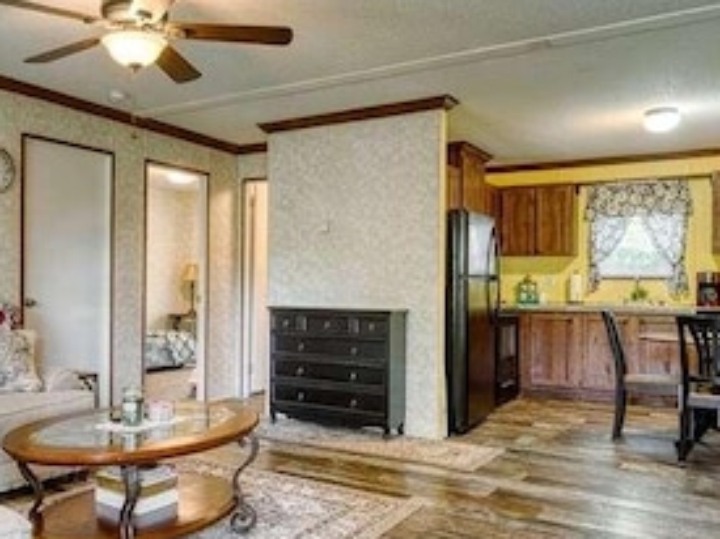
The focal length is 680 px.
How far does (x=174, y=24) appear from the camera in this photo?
275cm

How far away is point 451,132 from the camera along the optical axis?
5.90 metres

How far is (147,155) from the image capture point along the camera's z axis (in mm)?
5502

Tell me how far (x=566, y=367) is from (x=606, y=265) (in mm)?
1179

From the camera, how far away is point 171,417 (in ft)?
9.71

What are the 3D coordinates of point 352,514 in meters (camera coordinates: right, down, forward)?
(-0.06, 1.18, 3.28)

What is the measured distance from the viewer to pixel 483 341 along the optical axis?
5.65 meters

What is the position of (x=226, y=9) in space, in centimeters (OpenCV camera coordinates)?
(-68, -128, 332)

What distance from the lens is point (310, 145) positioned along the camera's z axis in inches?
219

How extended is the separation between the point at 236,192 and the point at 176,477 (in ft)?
13.2

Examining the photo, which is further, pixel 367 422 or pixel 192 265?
pixel 192 265

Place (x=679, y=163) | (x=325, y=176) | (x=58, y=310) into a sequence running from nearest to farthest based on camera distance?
(x=58, y=310) < (x=325, y=176) < (x=679, y=163)

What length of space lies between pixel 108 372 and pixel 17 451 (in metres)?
2.70

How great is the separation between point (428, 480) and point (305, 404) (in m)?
1.49

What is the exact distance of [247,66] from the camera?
13.9 feet

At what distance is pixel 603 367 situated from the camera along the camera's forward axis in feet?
22.8

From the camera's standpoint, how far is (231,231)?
6.50 meters

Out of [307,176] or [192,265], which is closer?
[307,176]

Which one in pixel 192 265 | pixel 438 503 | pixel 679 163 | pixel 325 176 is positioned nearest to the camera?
pixel 438 503

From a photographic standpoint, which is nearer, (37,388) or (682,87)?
(37,388)

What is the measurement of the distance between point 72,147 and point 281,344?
2.16 metres

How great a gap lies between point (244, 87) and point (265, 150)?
181 cm

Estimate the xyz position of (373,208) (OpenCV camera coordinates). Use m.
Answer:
(0.05, -0.46, 5.28)
